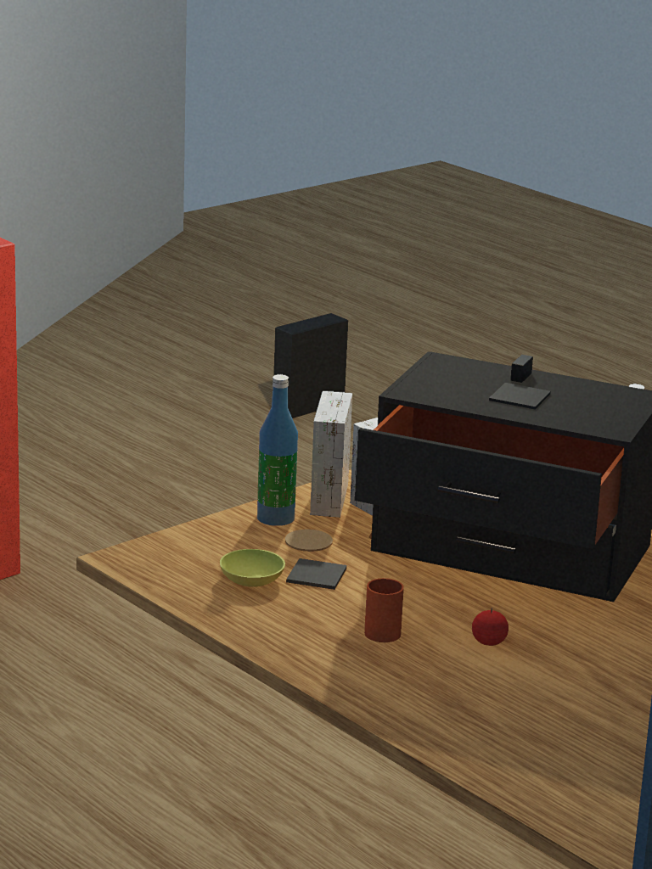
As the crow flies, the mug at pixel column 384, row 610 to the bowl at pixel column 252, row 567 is 0.4 m.
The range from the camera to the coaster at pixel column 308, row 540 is 4.1 m.
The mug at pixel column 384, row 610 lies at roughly 3.7 m from the camera.
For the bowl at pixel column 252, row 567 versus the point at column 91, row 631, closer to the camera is the bowl at pixel column 252, row 567.
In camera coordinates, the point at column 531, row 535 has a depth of 3.8 m.
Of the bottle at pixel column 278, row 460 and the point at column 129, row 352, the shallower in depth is the bottle at pixel column 278, row 460.
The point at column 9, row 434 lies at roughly 5.9 m from the camera.
